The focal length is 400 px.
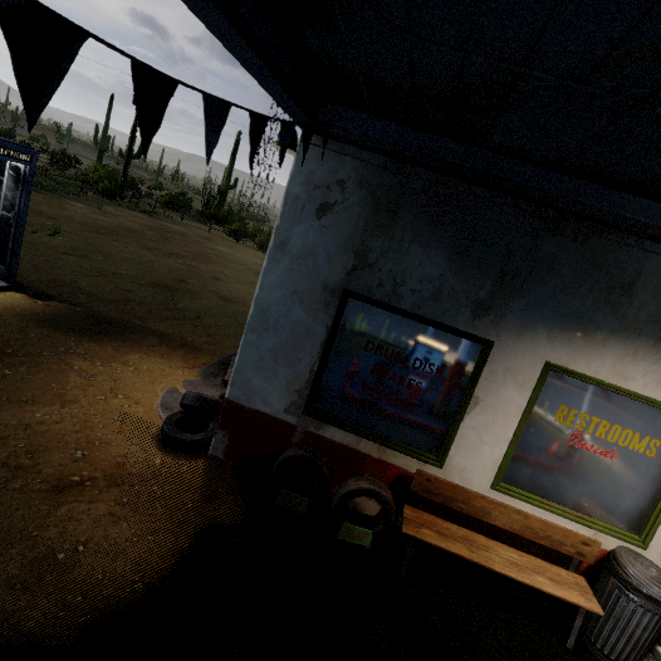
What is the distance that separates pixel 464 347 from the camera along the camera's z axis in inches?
172

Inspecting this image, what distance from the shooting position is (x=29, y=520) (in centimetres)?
366

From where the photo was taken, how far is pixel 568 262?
155 inches

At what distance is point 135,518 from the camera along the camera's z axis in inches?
158

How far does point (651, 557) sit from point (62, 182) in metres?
34.2

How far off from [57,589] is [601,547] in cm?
518

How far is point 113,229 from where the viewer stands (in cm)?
1841

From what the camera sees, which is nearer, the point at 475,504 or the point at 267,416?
the point at 475,504

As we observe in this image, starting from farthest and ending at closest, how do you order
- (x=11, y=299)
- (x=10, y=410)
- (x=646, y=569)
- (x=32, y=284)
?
(x=32, y=284) → (x=11, y=299) → (x=10, y=410) → (x=646, y=569)

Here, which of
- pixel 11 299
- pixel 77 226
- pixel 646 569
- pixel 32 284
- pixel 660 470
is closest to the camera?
pixel 646 569

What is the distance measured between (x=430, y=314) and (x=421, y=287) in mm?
318

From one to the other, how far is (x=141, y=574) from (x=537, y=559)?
12.8 feet

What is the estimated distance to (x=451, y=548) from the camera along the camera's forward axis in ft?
13.5

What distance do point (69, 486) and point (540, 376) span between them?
4.82 metres

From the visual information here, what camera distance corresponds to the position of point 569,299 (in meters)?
3.99

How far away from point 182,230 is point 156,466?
24663 mm

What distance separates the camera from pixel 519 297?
13.4ft

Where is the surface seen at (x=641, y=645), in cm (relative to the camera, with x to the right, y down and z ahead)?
(296, 298, 377)

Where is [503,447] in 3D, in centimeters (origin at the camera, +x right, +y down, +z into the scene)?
(193, 130, 442)

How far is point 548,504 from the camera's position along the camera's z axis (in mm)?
4421

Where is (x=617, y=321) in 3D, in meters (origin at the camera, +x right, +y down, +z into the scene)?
(2.94, -0.10, 3.92)

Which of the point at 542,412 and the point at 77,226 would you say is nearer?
the point at 542,412
